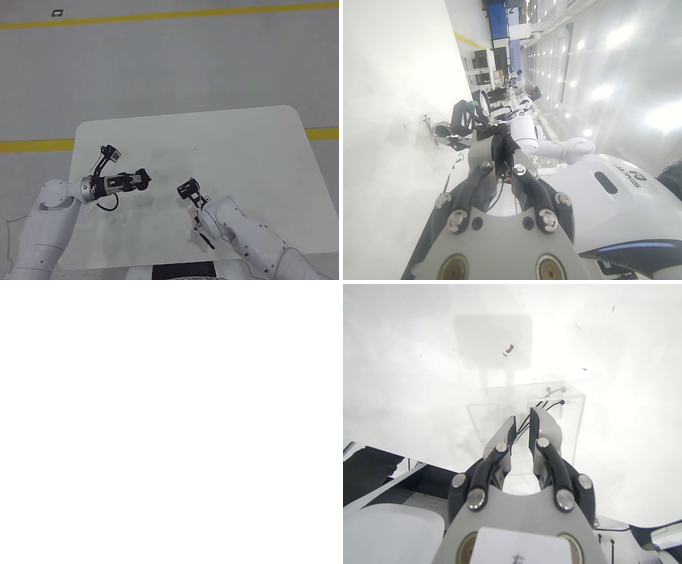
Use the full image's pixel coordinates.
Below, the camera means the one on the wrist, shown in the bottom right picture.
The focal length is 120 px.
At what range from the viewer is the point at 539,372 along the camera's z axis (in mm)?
120

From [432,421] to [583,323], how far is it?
0.632 feet

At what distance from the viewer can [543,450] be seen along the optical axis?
0.082 metres

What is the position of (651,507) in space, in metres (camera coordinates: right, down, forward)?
(0.282, 0.202, 0.256)

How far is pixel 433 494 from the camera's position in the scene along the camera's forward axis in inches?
17.71

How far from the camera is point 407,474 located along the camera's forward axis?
0.354 meters

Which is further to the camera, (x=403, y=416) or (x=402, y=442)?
(x=402, y=442)

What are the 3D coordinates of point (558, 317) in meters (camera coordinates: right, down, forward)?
(0.030, -0.082, 0.099)

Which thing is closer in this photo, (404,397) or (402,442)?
(404,397)

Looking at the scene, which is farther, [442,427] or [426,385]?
[442,427]

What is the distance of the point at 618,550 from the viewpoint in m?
2.157

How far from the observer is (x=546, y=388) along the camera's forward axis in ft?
0.420

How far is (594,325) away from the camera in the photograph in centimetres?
10.2

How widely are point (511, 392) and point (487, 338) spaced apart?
0.177 ft

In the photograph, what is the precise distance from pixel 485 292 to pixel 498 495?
0.141 meters

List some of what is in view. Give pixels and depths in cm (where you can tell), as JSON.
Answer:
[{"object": "clear plastic box", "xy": [576, 395]}, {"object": "small brown fleck", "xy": [510, 348], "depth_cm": 11.0}]

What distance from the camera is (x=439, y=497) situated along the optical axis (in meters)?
0.456

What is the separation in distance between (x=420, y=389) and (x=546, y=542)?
0.544 feet
